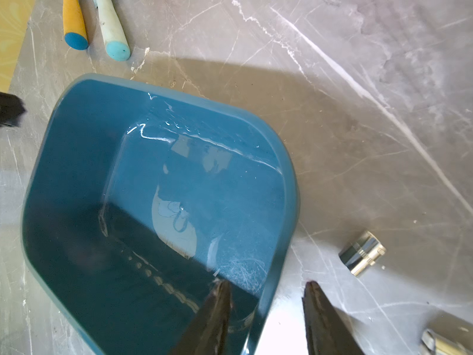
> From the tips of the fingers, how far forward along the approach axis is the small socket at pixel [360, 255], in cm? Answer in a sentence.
Projected onto the approach axis, the distance from the fingertips to the small socket at pixel [360, 255] comes to 3.0 centimetres.
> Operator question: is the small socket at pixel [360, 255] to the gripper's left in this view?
No
